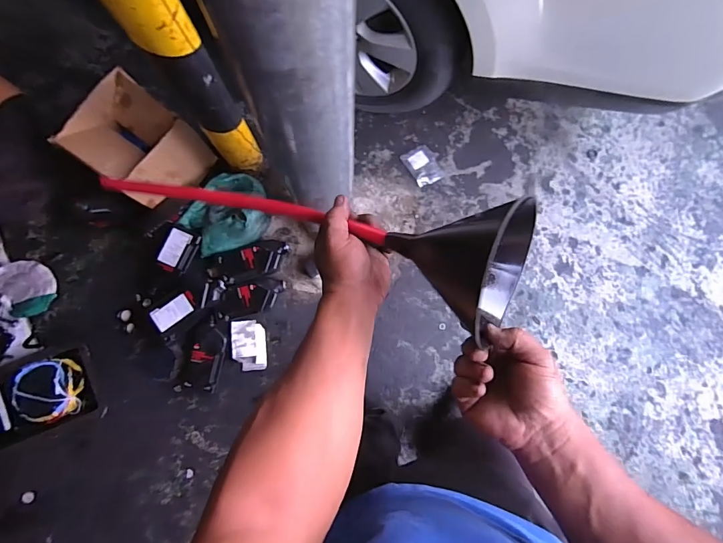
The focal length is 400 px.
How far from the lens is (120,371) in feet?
4.187

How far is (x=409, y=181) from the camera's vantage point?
137.6cm

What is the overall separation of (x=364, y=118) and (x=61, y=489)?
157.5 cm

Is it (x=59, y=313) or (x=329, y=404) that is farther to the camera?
(x=59, y=313)

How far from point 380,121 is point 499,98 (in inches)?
16.90

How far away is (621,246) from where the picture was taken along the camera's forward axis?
4.453ft

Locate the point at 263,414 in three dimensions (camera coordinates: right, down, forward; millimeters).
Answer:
(-86, 125, 347)

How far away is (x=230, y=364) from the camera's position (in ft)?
4.148

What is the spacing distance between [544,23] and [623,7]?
0.526 feet

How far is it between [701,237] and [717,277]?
0.482 feet

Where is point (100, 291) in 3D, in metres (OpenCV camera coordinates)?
(-0.860, 0.067, 1.307)

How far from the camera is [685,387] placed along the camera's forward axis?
1.288 metres

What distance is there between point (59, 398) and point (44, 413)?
0.262 ft

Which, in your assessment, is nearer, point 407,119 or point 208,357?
point 208,357

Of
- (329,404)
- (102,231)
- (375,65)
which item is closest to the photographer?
(329,404)

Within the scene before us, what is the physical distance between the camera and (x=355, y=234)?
42.6 centimetres

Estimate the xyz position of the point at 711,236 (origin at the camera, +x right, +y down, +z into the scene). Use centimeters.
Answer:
(120.6, -12.1, 136.5)

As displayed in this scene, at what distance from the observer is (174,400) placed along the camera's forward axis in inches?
51.26

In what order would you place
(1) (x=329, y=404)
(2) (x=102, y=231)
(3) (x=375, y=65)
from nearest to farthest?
(1) (x=329, y=404) → (3) (x=375, y=65) → (2) (x=102, y=231)

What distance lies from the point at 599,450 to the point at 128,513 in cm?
140.2

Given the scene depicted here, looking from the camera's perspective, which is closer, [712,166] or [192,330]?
[192,330]

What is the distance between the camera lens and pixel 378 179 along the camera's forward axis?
1378 mm

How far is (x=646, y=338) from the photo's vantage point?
1.321m
